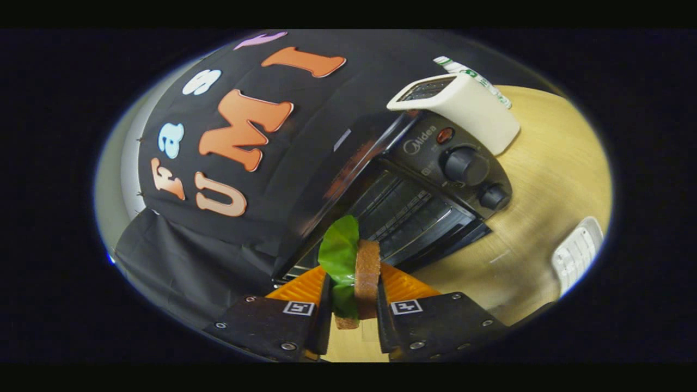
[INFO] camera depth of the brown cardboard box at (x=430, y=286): No brown cardboard box in view.
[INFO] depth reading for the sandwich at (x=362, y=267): 10.4 centimetres.
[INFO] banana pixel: No banana in this image.
